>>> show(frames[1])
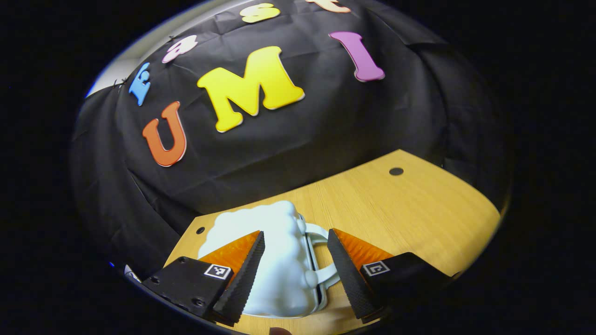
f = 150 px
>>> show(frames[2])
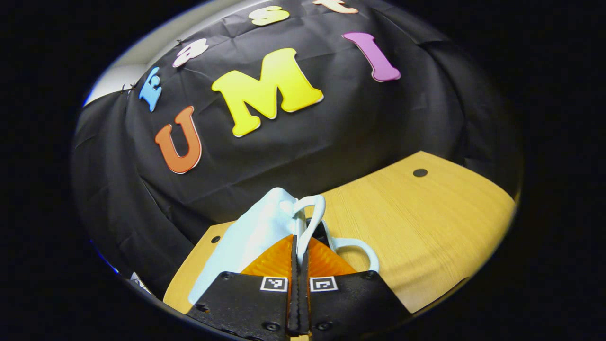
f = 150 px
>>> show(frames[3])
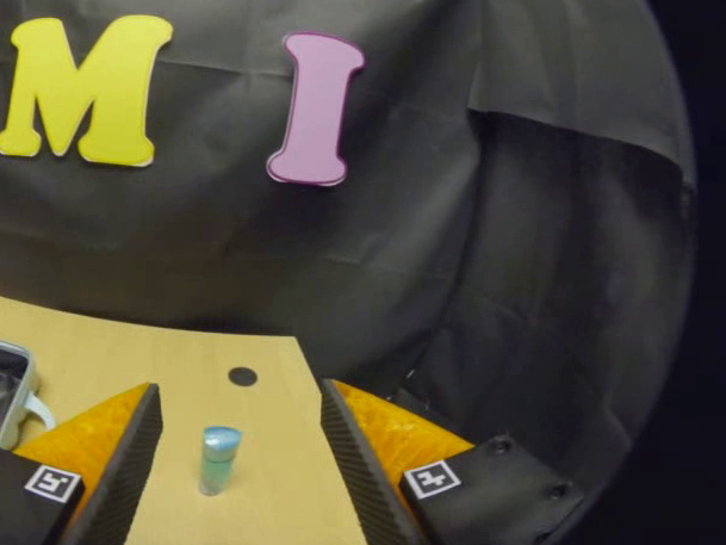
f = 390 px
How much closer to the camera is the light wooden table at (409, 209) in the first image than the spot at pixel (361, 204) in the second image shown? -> 12.9 cm
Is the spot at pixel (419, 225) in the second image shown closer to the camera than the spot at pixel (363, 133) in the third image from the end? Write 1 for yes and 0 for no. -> 1
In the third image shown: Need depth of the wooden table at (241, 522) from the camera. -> 39.1 cm
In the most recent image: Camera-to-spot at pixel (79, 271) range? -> 64.0 cm
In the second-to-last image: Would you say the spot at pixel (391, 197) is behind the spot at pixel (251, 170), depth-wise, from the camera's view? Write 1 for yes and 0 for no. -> 0
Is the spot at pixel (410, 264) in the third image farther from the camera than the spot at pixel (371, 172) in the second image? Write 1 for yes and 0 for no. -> 1
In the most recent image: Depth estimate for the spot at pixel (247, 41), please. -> 58.2 cm
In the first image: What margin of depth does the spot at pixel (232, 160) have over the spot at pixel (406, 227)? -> 27.2 cm
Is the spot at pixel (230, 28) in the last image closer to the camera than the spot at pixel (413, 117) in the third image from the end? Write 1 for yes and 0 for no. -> 0
